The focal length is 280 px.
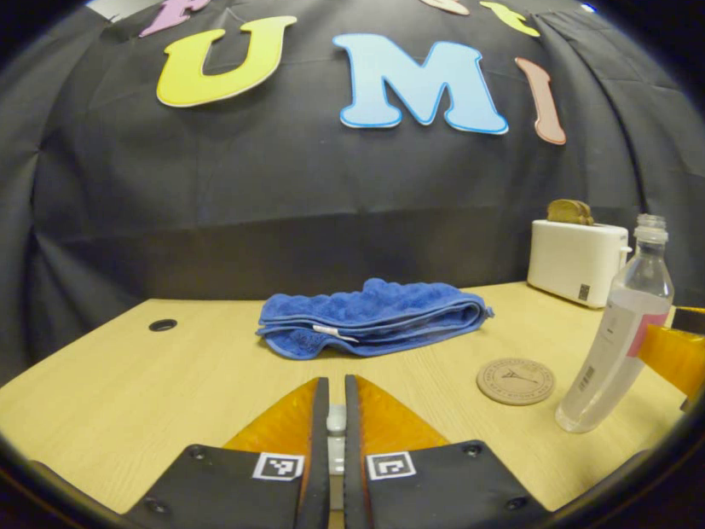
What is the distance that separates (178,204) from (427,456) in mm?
589

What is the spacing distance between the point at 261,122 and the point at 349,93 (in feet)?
0.618

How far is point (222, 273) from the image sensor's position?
1.716 feet

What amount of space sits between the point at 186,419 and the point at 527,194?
72.9cm

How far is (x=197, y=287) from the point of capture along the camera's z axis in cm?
53.1

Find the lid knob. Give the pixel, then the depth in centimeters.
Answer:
(336, 418), 9.8 centimeters

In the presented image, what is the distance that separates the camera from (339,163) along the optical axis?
1.579 ft

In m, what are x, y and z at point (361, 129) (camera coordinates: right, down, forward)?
(0.020, -0.295, 0.468)

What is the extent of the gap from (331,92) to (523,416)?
2.121ft

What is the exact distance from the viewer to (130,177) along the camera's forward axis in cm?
41.4

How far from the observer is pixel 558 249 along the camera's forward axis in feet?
1.402

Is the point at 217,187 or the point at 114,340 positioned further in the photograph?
the point at 217,187

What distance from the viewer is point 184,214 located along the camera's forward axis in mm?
472

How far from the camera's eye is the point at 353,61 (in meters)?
0.429

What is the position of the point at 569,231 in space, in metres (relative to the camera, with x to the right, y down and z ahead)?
(0.407, -0.067, 0.389)

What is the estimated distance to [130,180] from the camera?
0.417m

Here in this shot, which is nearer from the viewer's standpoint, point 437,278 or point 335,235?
point 335,235

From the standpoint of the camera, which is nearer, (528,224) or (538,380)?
(538,380)
